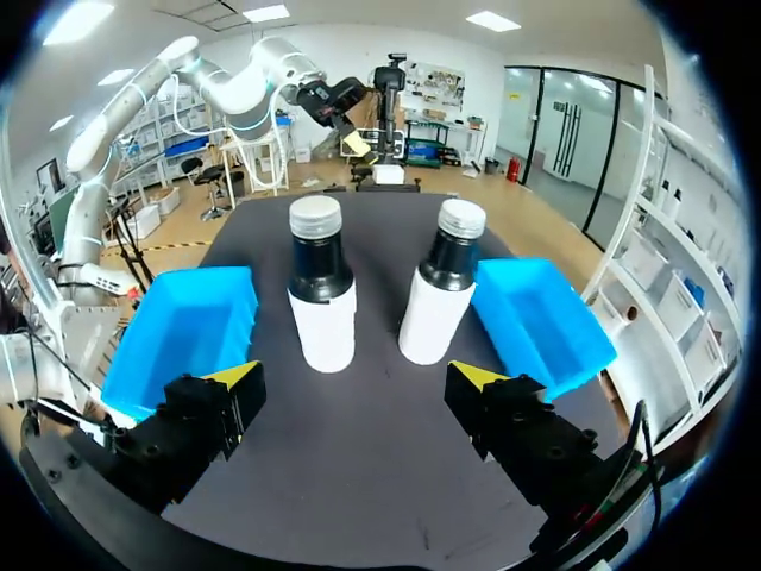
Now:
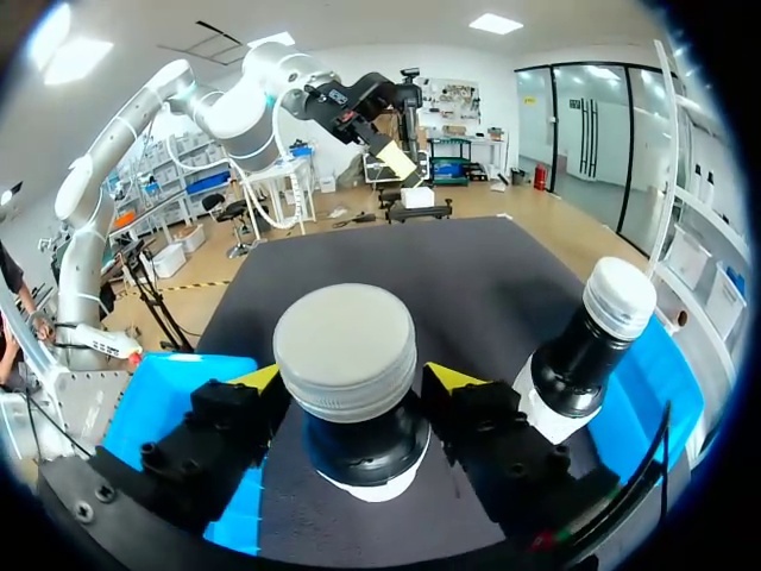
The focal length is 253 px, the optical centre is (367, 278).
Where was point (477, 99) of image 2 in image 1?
[461, 88]
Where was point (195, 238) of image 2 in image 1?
[170, 201]
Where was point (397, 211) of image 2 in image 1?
[367, 185]
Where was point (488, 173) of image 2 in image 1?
[462, 158]
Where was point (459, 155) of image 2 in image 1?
[435, 138]
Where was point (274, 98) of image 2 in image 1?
[273, 86]
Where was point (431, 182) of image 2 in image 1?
[403, 161]
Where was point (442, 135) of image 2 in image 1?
[422, 118]
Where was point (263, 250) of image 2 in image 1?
[246, 206]
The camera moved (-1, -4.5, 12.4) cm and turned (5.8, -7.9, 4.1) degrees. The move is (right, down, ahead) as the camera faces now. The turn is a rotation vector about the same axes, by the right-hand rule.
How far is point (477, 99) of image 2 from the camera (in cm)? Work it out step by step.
Match in image 1: (461, 88)
Lens distortion: too large to triangulate
Depth ≈ 322.7 cm
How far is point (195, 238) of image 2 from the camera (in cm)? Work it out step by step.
Match in image 1: (170, 201)
Lens distortion: too large to triangulate
Depth ≈ 249.0 cm
